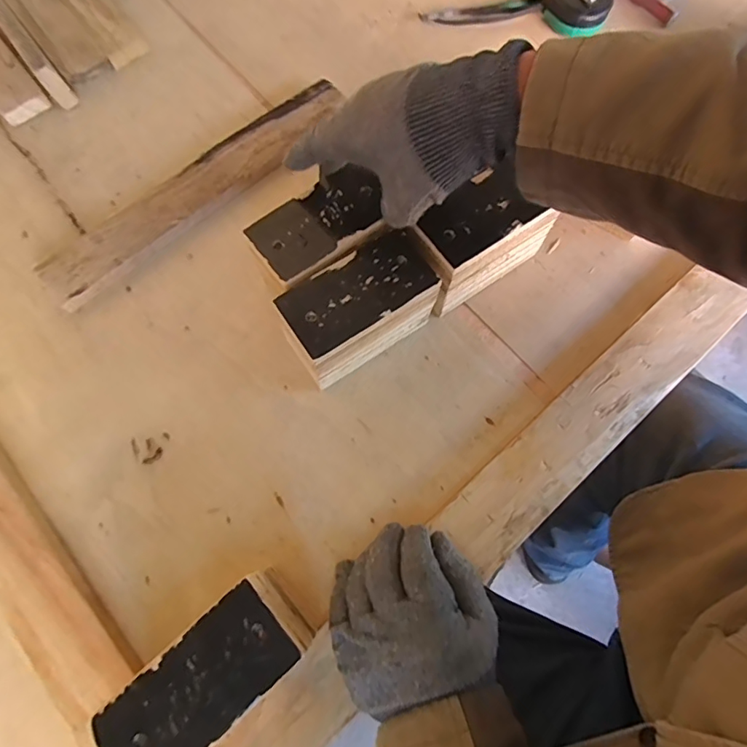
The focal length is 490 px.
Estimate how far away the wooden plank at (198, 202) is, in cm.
49.4
